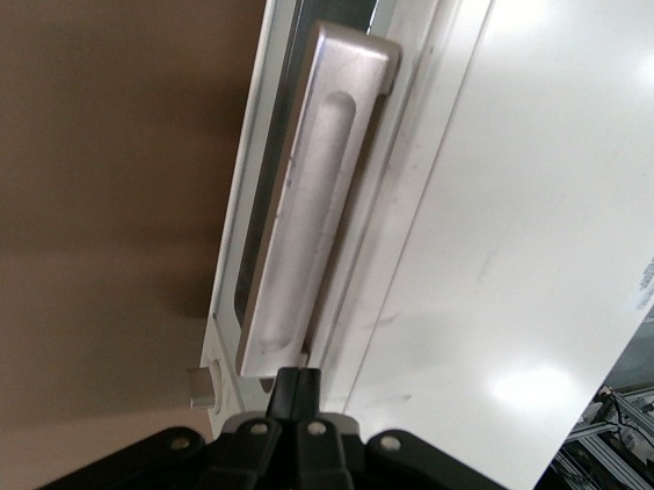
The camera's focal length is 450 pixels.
How far does the camera sit from the spot at pixel x=436, y=117? 13.1cm
I wonder if the spot at pixel x=529, y=485 is further away from the camera than the spot at pixel x=300, y=301. (Y/N) Y
How far from the camera would you say the spot at pixel x=424, y=333 is? 17.8cm
Report the point-to-point distance between the spot at pixel x=640, y=19 and the spot at pixel x=424, y=333. 13.2cm
camera to the spot at pixel x=495, y=448 distance pls 25.7cm
